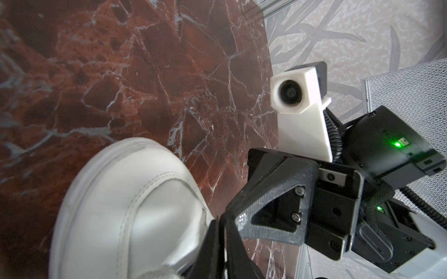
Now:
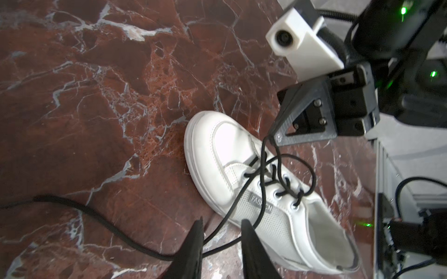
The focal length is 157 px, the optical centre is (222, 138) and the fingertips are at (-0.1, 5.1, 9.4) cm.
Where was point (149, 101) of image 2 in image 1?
[43, 68]
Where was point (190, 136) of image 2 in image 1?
[91, 181]
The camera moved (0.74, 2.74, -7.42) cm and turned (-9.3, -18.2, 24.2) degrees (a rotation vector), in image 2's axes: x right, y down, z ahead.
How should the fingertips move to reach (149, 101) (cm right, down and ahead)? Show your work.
Match in image 1: (43, 68)
Lens distortion: small
Corrected for the turn = (43, 68) rotated by (9.3, 18.2, -24.2) degrees = (111, 114)
Shift in x = 111 − 149 = -38 px
Pixels from centre = 111 − 222 = -111 px
Depth = (focal length × move right − pixels from centre × move ahead) ÷ shift = (157 × 0.74 − (-111) × (-7.42)) ÷ (-38) = (116.18 − 823.62) ÷ (-38) = -707.44 ÷ (-38) = 18.6 cm
Right of the camera ≈ -8.6 cm
Down from the camera ≈ -4.2 cm
Offset = (right, down, depth) − fingertips = (-8.6, -4.2, 18.6) − (-0.1, 5.1, 9.4) = (-8.5, -9.3, 9.2) cm
Between the fingers? no
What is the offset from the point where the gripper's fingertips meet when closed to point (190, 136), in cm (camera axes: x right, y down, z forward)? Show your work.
Match in image 1: (91, 181)
Lens distortion: small
Corrected for the turn = (91, 181) rotated by (9.3, 18.2, -24.2) degrees = (180, 181)
Shift in y = 181 − 136 = 45 px
Pixels from centre = 181 − 138 = 43 px
Depth = (focal length × move down − pixels from centre × move ahead) ÷ shift = (157 × 2.74 − 43 × (-7.42)) ÷ 45 = (430.18 − (-319.06)) ÷ 45 = 749.24 ÷ 45 = 16.6 cm
Right of the camera = (x − centre x) × depth ÷ focal length = (190 − 222) × 16.6 ÷ 157 = -3.4 cm
Down from the camera = (y − centre y) × depth ÷ focal length = (136 − 138) × 16.6 ÷ 157 = -0.2 cm
Offset = (right, down, depth) − fingertips = (-3.4, -0.2, 16.6) − (-0.1, 5.1, 9.4) = (-3.3, -5.3, 7.2) cm
Between the fingers? no
